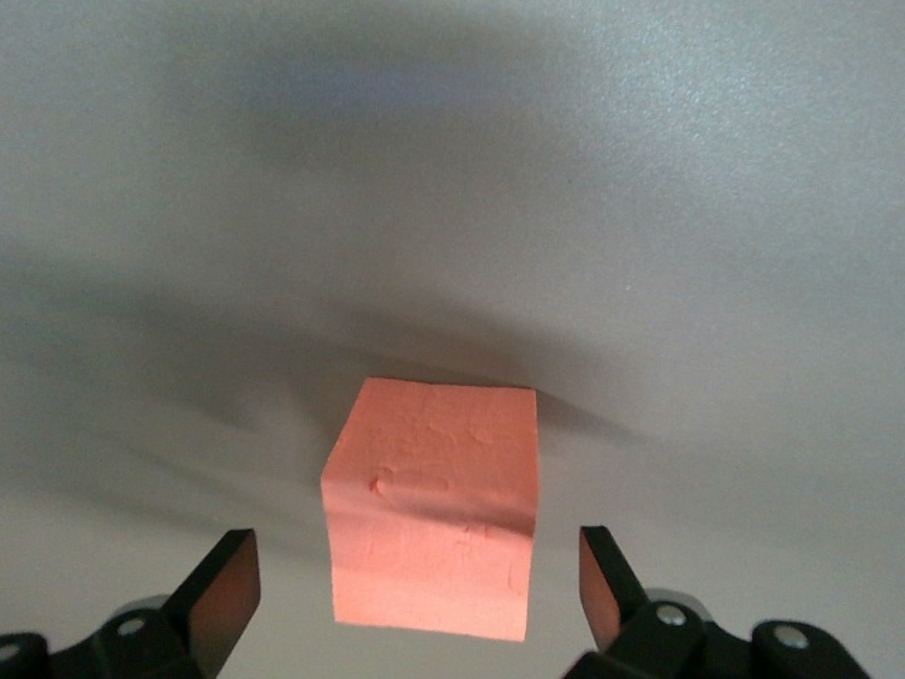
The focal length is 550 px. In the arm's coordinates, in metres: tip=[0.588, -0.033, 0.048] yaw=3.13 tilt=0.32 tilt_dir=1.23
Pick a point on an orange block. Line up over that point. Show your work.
Orange block: pixel (436, 505)
Spot straight below the gripper: (420, 540)
Gap right in the image ≈ 0.007 m
Gap up in the image ≈ 0.022 m
Image right, in the arm's axes = (cos(yaw), sin(yaw)) = (cos(3.13), sin(3.13)) = (-1.000, 0.012)
Image up, in the arm's axes = (-sin(yaw), cos(yaw)) = (-0.012, -1.000)
Move = gap right × image right + gap up × image up = 0.007 × (-1.000, 0.012) + 0.022 × (-0.012, -1.000) = (-0.007, -0.022) m
Goal = tip + move = (0.588, -0.033) + (-0.007, -0.022) = (0.581, -0.055) m
Distance to move = √((-0.007)² + (-0.022)²) = 0.023 m
Lined up before moving (within 0.02 m)? 0.023 ≥ 0.02, so no
